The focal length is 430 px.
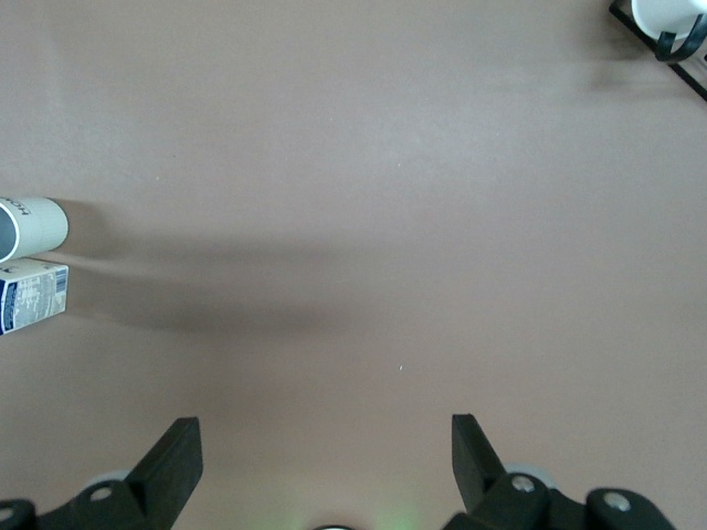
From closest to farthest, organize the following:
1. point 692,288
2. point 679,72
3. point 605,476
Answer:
point 679,72
point 692,288
point 605,476

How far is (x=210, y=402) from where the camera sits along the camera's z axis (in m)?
0.659

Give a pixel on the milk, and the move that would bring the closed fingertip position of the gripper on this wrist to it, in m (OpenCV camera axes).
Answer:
(31, 296), offset (-0.411, -0.021, 0.386)

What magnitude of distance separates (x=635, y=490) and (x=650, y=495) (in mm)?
24

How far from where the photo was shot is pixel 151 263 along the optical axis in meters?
0.621

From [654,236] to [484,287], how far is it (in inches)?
9.61

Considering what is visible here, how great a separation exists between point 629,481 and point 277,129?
29.58 inches

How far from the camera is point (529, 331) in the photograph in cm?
62.2

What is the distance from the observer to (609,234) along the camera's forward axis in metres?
0.592

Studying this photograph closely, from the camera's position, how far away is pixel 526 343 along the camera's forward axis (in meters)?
0.625

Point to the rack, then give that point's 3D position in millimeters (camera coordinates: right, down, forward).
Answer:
(668, 33), at (356, -266, 483)

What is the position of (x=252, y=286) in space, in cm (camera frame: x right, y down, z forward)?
(-15.1, 2.9, 62.3)

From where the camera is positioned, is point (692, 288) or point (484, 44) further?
point (692, 288)

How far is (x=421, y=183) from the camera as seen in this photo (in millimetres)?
587

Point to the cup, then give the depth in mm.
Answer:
(31, 224), 537 mm

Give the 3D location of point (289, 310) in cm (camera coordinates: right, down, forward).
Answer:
(-9.7, 6.5, 62.8)

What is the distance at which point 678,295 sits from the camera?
0.605m

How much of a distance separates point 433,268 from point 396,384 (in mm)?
185

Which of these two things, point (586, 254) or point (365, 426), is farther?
point (365, 426)

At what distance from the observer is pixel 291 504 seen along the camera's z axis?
0.689 metres
